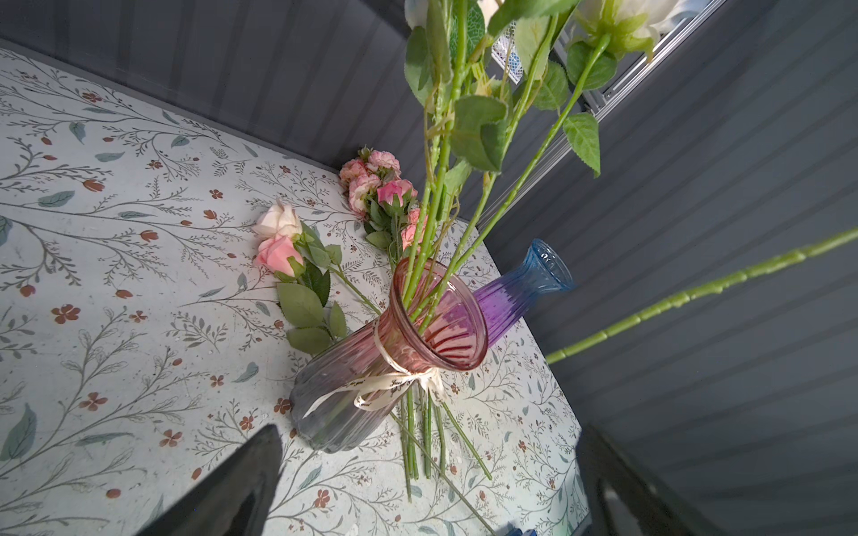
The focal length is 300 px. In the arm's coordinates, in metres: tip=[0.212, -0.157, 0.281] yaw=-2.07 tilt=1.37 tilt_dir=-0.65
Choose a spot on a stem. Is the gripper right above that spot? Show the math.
Stem: pixel (460, 430)
Where the gripper would land: below the picture
Error right in the picture ≈ 0.269 m
Error up in the picture ≈ 0.158 m
Picture right, in the arm's axes = (cos(yaw), sin(yaw)) = (cos(-2.07), sin(-2.07)) = (-0.479, -0.878)
Picture up, in the arm's axes = (-sin(yaw), cos(yaw)) = (0.878, -0.479)
Move = error right × picture right + error up × picture up = 0.269 × (-0.479, -0.878) + 0.158 × (0.878, -0.479) = (0.010, -0.312) m
Target = tip + move = (0.212, -0.157) + (0.010, -0.312) = (0.222, -0.469) m
Length of the move = √(0.010² + (-0.312)²) = 0.312 m
Lined up (within 0.02 m)? 0.312 ≥ 0.02, so no
